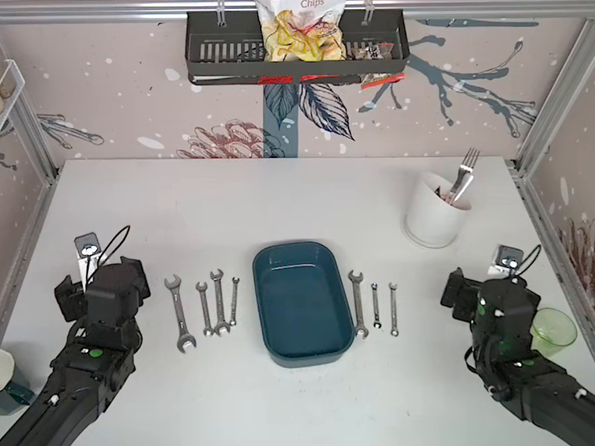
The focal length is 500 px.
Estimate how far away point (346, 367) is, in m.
0.912
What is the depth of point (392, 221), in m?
1.136
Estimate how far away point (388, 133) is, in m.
1.233
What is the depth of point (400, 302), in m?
0.995
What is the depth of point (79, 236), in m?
0.720
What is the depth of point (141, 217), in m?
1.143
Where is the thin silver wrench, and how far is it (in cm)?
(235, 320), 97.2 cm
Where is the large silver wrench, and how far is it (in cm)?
(186, 340), 94.0 cm
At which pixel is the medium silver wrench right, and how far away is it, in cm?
(355, 278), 103.3 cm
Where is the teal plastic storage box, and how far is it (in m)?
(301, 291), 1.003 m
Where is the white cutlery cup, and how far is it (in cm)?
(429, 224), 104.2 cm
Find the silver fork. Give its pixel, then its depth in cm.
(467, 169), 105.4 cm
